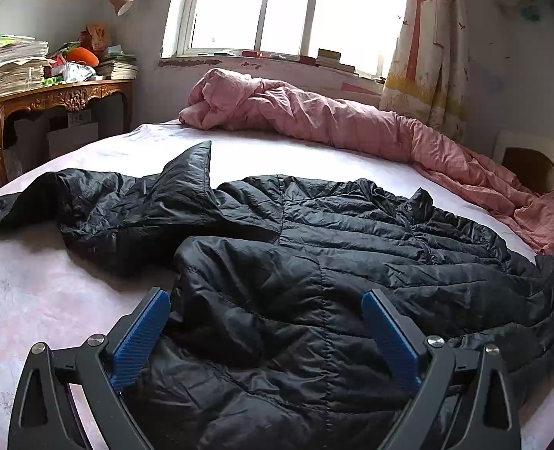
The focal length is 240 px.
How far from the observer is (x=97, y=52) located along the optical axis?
2.485 feet

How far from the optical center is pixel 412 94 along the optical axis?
2.958 ft

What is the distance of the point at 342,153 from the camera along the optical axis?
77.9 cm

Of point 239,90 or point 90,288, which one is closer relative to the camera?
point 90,288

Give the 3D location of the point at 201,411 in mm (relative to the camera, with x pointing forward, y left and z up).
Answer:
(85, 35, -91)

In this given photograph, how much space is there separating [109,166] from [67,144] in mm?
1001

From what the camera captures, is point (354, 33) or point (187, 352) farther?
point (354, 33)

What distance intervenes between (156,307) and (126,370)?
0.04 meters

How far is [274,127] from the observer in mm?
836

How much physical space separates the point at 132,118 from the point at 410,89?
1.53m

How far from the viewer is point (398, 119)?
0.88 m

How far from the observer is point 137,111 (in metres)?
1.10

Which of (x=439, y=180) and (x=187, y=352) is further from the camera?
(x=439, y=180)

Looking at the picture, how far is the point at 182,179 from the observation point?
21.0cm

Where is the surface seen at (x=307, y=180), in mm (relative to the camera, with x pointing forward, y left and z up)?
(375, -49, 71)

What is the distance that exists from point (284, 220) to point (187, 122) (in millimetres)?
710

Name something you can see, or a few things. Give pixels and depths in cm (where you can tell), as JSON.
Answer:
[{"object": "crumpled pink duvet", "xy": [323, 119], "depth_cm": 82.0}, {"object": "pale lilac bedsheet", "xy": [33, 293]}]

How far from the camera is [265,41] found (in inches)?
42.07
